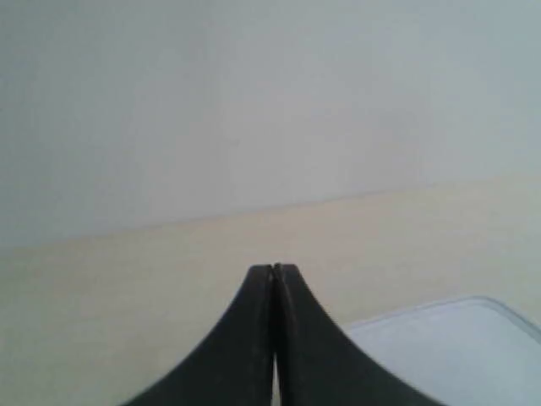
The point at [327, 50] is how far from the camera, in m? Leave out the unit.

0.639

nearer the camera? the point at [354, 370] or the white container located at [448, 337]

point at [354, 370]

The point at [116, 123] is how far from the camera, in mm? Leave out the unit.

607

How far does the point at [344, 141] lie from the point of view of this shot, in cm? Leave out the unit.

71.2

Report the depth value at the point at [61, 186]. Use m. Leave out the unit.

0.626

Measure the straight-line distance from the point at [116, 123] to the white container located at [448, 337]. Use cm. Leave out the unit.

50.5

